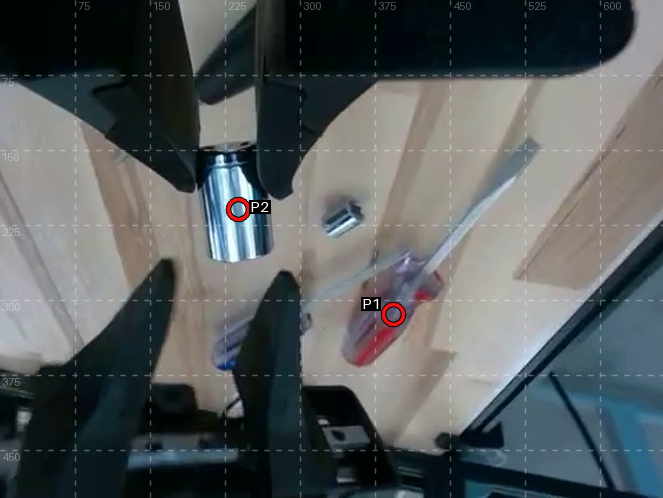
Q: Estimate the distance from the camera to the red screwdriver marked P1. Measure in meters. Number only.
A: 0.290
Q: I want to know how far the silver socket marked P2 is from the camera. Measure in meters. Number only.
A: 0.103
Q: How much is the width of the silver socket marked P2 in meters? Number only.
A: 0.015
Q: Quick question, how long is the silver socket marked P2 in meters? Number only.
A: 0.027
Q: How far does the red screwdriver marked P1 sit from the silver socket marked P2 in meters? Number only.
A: 0.213
